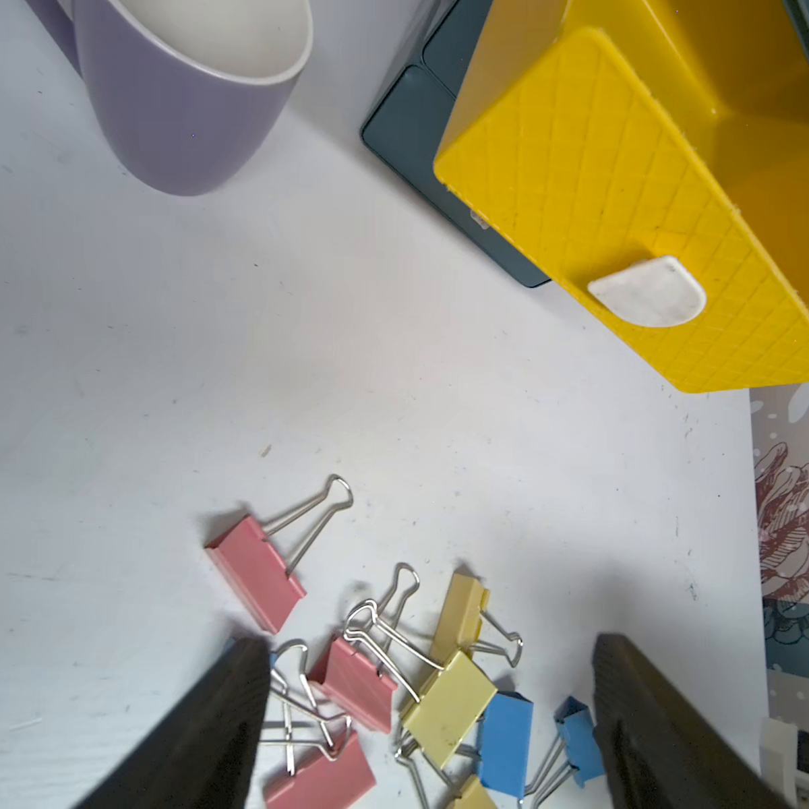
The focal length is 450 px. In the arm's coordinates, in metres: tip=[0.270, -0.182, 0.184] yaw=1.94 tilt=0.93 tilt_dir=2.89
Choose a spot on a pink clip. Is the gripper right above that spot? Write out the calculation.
Pink clip: pixel (259, 574)
Going straight down, the gripper lands at: (230, 575)
Offset right in the picture ≈ 0.015 m
Offset up in the picture ≈ -0.001 m
Picture right, in the arm's axes = (cos(yaw), sin(yaw)) = (cos(1.94), sin(1.94)) = (-0.361, 0.933)
Picture up, in the arm's axes = (-sin(yaw), cos(yaw)) = (-0.933, -0.361)
Move = offset right * picture right + offset up * picture up = 0.015 * (-0.361, 0.933) + (-0.001) * (-0.933, -0.361) = (-0.004, 0.014) m
New position = tip + move = (0.270, -0.182) + (-0.004, 0.014) = (0.266, -0.168) m
Length of the move = sqrt((-0.004)^2 + 0.014^2) = 0.015 m
Lined up (within 0.02 m)? 0.015 < 0.02, so yes
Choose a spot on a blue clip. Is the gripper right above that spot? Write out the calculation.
Blue clip: pixel (505, 726)
Going straight down, the gripper lands at: (230, 575)
Offset right in the picture ≈ 0.179 m
Offset up in the picture ≈ -0.102 m
Picture right, in the arm's axes = (cos(yaw), sin(yaw)) = (cos(1.94), sin(1.94)) = (-0.361, 0.933)
Picture up, in the arm's axes = (-sin(yaw), cos(yaw)) = (-0.933, -0.361)
Move = offset right * picture right + offset up * picture up = 0.179 * (-0.361, 0.933) + (-0.102) * (-0.933, -0.361) = (0.031, 0.204) m
New position = tip + move = (0.270, -0.182) + (0.031, 0.204) = (0.301, 0.022) m
Length of the move = sqrt(0.031^2 + 0.204^2) = 0.206 m
Lined up (within 0.02 m)? 0.206 >= 0.02, so no
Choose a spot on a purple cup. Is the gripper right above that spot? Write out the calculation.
Purple cup: pixel (191, 69)
Going straight down, the gripper lands at: (230, 575)
Offset right in the picture ≈ -0.051 m
Offset up in the picture ≈ 0.169 m
Picture right, in the arm's axes = (cos(yaw), sin(yaw)) = (cos(1.94), sin(1.94)) = (-0.361, 0.933)
Picture up, in the arm's axes = (-sin(yaw), cos(yaw)) = (-0.933, -0.361)
Move = offset right * picture right + offset up * picture up = -0.051 * (-0.361, 0.933) + 0.169 * (-0.933, -0.361) = (-0.139, -0.109) m
New position = tip + move = (0.270, -0.182) + (-0.139, -0.109) = (0.131, -0.291) m
Length of the move = sqrt((-0.139)^2 + (-0.109)^2) = 0.177 m
Lined up (within 0.02 m)? 0.177 >= 0.02, so no
